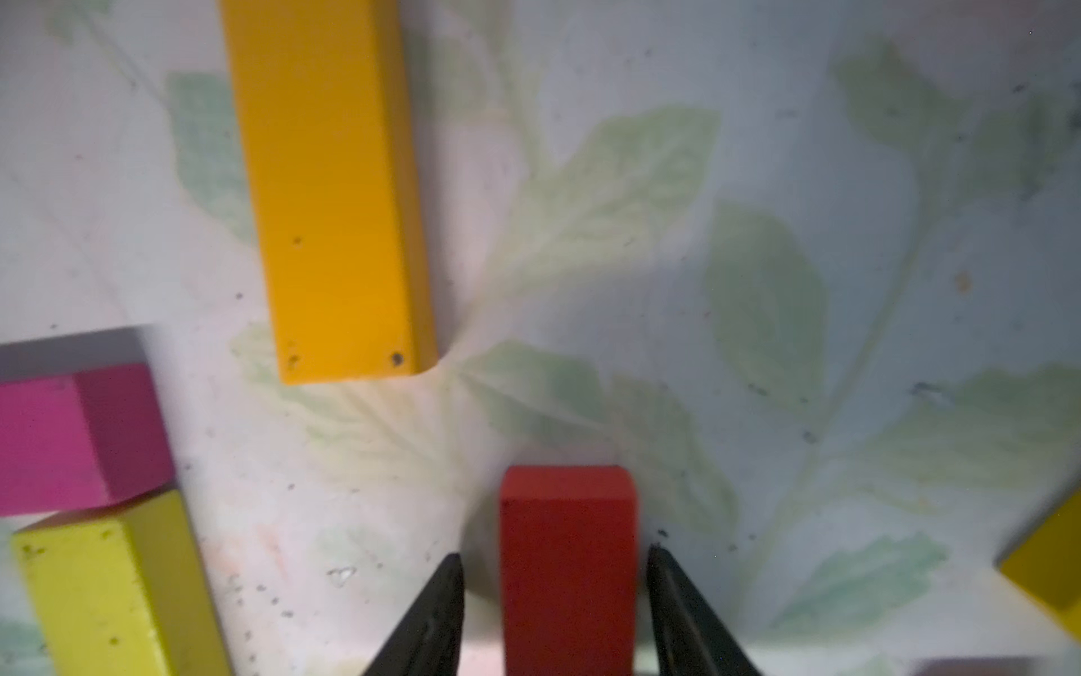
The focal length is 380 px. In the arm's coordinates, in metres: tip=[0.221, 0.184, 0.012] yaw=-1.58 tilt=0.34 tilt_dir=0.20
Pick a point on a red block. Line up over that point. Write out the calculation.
Red block: at (567, 562)
Going straight down, the gripper lands at: (560, 563)
Gap right in the picture ~ 0.002 m
Gap up in the picture ~ 0.009 m
Picture right, in the arm's axes = (cos(yaw), sin(yaw)) = (cos(-1.58), sin(-1.58)) = (-0.009, -1.000)
Picture up, in the arm's axes = (-sin(yaw), cos(yaw)) = (1.000, -0.009)
Move = gap right * picture right + gap up * picture up = 0.002 * (-0.009, -1.000) + 0.009 * (1.000, -0.009) = (0.009, -0.002) m
Target = tip + move = (0.221, 0.184) + (0.009, -0.002) = (0.230, 0.182) m
Length of the move = sqrt(0.009**2 + (-0.002)**2) = 0.009 m
Lined up before the move (within 0.02 m)? 0.009 < 0.02, so yes
